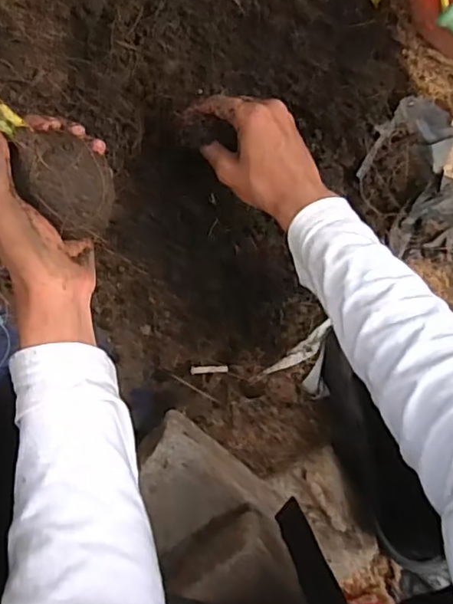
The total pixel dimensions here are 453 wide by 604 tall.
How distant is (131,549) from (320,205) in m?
0.279

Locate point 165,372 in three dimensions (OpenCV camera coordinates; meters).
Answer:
(-0.071, 0.076, 0.640)

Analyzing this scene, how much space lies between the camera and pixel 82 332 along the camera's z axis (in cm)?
38.9

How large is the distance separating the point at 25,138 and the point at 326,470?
1.568ft

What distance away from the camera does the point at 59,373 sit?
359 millimetres

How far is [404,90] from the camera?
587mm

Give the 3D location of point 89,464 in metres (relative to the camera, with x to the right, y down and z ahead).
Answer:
(-0.085, 0.098, 0.353)

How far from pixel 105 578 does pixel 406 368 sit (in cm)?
22.9

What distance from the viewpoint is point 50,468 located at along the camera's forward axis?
1.132 feet

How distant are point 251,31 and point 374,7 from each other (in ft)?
0.419

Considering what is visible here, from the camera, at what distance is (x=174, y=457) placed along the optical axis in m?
0.572

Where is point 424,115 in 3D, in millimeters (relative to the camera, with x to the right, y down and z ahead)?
(199, -192, 584)

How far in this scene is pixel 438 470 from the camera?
1.296 feet

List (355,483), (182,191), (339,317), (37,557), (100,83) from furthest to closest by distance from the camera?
(355,483) → (182,191) → (100,83) → (339,317) → (37,557)

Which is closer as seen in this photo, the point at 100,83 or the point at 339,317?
the point at 339,317

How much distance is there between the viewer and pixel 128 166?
53.9cm

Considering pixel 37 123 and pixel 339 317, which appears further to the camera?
pixel 339 317

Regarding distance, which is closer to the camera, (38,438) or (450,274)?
(38,438)

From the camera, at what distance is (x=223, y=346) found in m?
0.608

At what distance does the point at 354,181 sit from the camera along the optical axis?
1.955 feet

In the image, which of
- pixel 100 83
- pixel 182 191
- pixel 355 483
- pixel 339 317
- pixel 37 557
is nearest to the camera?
pixel 37 557

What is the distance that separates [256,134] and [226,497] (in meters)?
0.348

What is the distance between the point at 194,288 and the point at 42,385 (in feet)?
0.769
